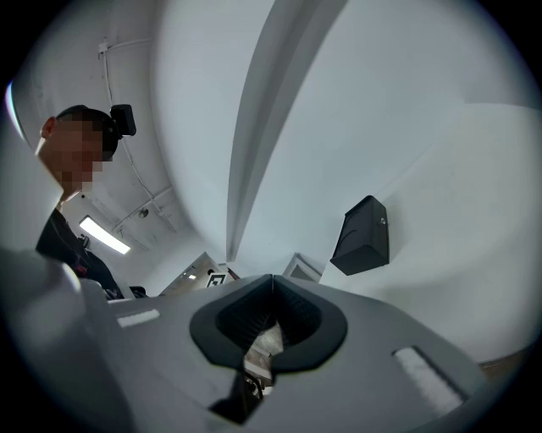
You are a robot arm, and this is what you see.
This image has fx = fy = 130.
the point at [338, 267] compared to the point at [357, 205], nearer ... The point at [338, 267]
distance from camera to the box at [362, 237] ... 28.1 centimeters
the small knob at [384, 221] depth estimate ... 28.6 centimeters
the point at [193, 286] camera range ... 467.8 centimeters
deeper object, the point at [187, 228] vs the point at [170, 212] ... The point at [187, 228]
